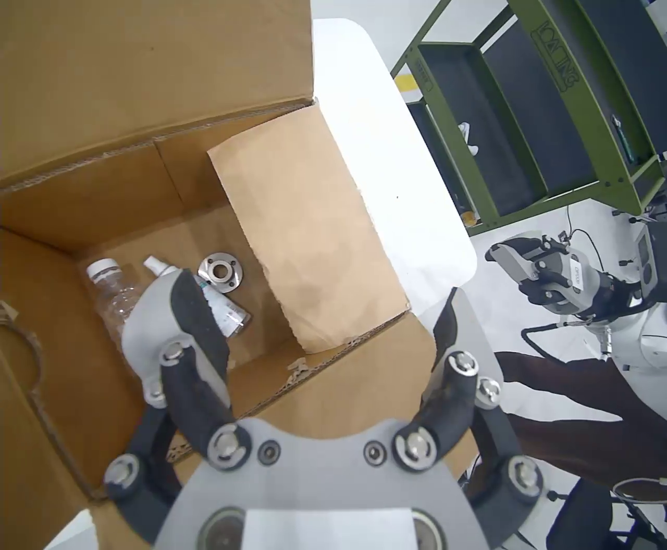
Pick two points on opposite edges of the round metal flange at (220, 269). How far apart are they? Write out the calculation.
Actual size ≈ 5.9 cm
Edge pixels: (206, 258), (240, 284)
Size in pixels = sqrt((240 - 206)^2 + (284 - 258)^2) = 43 px
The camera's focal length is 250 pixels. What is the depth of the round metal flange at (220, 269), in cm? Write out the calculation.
Depth = focal length * actual size / size in pixels = 250 * 5.9 / 43 = 34.3 cm
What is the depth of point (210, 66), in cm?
18.5
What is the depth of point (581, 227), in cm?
177.0
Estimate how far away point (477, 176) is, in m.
0.77
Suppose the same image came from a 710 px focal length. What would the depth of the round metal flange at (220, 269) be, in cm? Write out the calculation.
Depth = focal length * actual size / size in pixels = 710 * 5.9 / 43 = 97.4 cm
